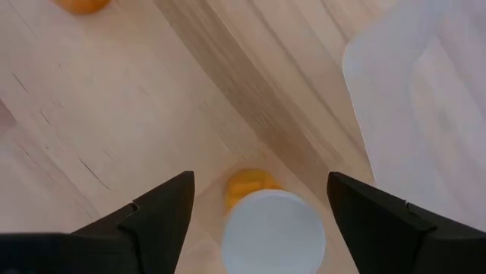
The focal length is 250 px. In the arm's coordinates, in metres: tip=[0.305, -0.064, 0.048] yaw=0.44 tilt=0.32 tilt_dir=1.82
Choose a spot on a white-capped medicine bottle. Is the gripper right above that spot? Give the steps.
White-capped medicine bottle: pixel (272, 227)
Where the gripper would land: (265, 181)
Offset right in the image ≈ 0.002 m
Offset up in the image ≈ -0.019 m
Image right, in the arm's axes = (cos(yaw), sin(yaw)) = (cos(0.44), sin(0.44)) = (0.905, 0.426)
Image up, in the arm's axes = (-sin(yaw), cos(yaw)) = (-0.426, 0.905)
Move = offset right × image right + offset up × image up = 0.002 × (0.905, 0.426) + (-0.019) × (-0.426, 0.905) = (0.010, -0.016) m
Target = tip + move = (0.305, -0.064) + (0.010, -0.016) = (0.315, -0.080) m
Distance to move = √(0.010² + (-0.016)²) = 0.019 m
Lined up (within 0.02 m)? 0.019 < 0.02, so yes
